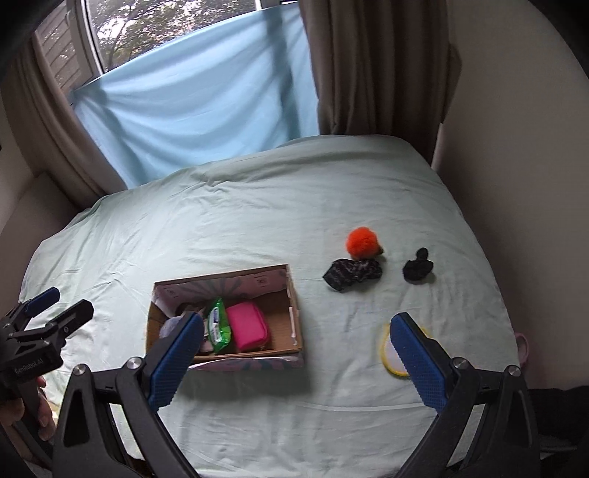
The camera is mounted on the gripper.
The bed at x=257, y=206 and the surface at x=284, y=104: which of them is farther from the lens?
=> the surface at x=284, y=104
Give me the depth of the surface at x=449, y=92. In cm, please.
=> 55.7 cm
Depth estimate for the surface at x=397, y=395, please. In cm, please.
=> 33.3 cm
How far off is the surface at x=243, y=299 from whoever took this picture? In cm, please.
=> 49.8 cm
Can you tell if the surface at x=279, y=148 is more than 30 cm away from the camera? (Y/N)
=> Y
